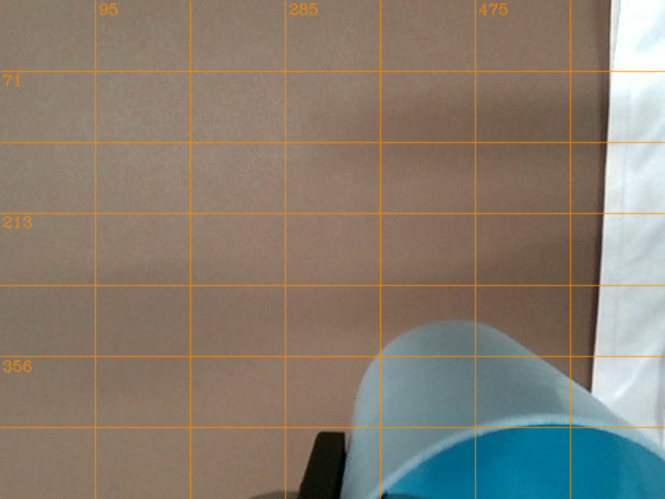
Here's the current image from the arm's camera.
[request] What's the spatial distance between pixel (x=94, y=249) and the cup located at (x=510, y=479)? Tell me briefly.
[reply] About 0.251m apart.
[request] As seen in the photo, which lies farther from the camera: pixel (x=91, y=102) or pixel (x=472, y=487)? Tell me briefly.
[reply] Pixel (x=91, y=102) is more distant.
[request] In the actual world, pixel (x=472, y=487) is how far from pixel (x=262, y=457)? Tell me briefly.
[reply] About 0.188m.
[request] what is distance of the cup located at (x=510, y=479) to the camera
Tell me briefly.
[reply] Its depth is about 0.197m.
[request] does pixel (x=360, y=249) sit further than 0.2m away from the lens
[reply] yes
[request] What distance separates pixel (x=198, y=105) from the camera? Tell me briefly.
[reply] That's 0.327m.
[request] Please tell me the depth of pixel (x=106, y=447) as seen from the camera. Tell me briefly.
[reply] Looks like 0.368m.
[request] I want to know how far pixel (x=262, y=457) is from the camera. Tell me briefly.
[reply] Pixel (x=262, y=457) sits about 0.362m away.
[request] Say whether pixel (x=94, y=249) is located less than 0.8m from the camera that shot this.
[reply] yes
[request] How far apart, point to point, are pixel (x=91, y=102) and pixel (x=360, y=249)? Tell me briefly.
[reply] About 0.160m, straight-line.
